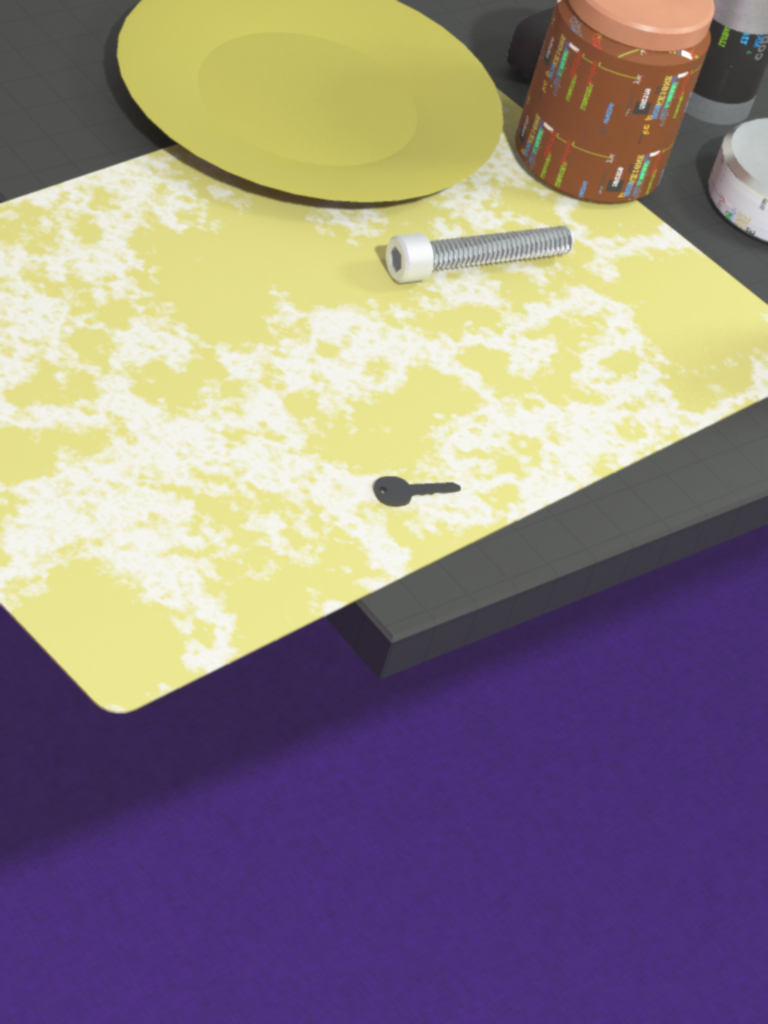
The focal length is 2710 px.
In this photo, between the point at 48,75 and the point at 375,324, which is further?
the point at 48,75

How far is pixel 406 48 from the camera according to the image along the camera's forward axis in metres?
1.569

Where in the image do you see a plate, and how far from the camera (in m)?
[314,93], 1.526 m

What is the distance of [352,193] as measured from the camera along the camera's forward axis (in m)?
1.447

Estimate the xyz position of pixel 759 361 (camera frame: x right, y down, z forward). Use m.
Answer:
(0.200, -0.080, 1.444)

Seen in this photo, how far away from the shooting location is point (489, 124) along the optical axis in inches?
59.96

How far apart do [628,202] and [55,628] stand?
19.40 inches

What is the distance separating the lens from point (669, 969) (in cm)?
231.4

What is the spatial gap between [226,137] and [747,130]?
302 mm

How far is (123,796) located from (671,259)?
0.985 meters

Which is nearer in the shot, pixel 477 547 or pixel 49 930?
pixel 477 547

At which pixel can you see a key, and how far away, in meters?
(405, 491), 1.301 meters

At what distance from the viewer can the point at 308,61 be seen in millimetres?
1548

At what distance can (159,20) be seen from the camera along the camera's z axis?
1528 millimetres

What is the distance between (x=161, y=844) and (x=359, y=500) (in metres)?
1.051

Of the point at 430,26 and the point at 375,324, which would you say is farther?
the point at 430,26

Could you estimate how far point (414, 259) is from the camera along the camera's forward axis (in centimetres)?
140.8

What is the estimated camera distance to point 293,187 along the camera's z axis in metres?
1.438

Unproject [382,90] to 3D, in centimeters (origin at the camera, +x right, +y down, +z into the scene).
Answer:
(-0.1, -24.0, 154.4)
